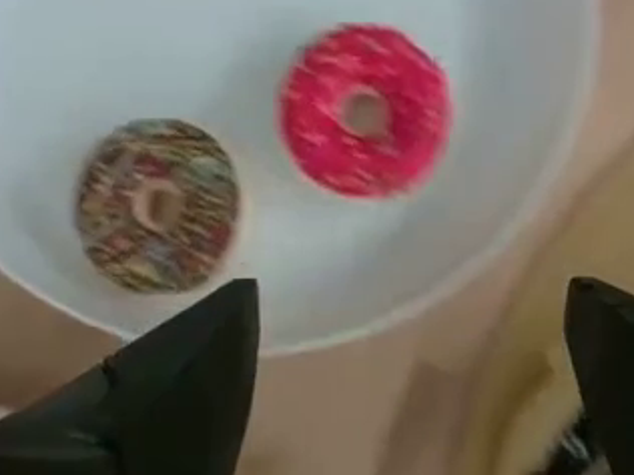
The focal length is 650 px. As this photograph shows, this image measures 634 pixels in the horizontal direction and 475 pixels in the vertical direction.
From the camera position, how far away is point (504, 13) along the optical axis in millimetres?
190

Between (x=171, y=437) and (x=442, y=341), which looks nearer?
(x=171, y=437)

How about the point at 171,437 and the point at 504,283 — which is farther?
the point at 504,283

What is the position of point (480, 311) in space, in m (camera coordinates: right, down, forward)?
(0.049, 0.022, 0.194)

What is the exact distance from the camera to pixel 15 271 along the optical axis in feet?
0.586

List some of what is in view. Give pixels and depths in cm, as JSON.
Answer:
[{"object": "red donut", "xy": [364, 111], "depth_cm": 18.1}, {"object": "brown sprinkled donut", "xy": [157, 205], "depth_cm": 18.0}]

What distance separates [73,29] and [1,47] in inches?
0.85

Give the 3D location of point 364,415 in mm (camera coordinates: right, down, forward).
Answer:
(14, 52, 194)

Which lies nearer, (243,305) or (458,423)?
(243,305)

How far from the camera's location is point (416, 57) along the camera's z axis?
176 mm

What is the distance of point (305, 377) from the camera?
0.640 ft

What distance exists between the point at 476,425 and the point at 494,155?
0.262 feet

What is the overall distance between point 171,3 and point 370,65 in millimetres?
68

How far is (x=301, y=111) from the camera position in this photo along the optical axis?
6.95 inches

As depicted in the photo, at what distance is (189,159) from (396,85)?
0.197 ft

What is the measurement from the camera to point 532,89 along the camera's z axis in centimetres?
18.4

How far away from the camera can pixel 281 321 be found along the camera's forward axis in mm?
184

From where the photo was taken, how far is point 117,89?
0.198 m
